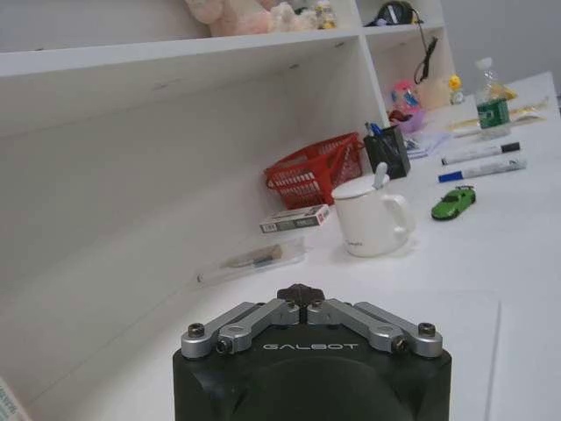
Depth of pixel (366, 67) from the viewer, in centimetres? 81.9
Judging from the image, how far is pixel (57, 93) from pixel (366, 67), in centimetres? 67.4
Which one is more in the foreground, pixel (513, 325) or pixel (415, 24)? pixel (513, 325)
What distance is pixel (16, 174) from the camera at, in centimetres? 47.0
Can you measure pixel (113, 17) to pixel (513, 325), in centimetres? 72.4
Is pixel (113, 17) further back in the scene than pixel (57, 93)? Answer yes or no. Yes.
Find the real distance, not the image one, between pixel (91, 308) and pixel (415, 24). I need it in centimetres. 129.4
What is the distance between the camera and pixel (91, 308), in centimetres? 52.4
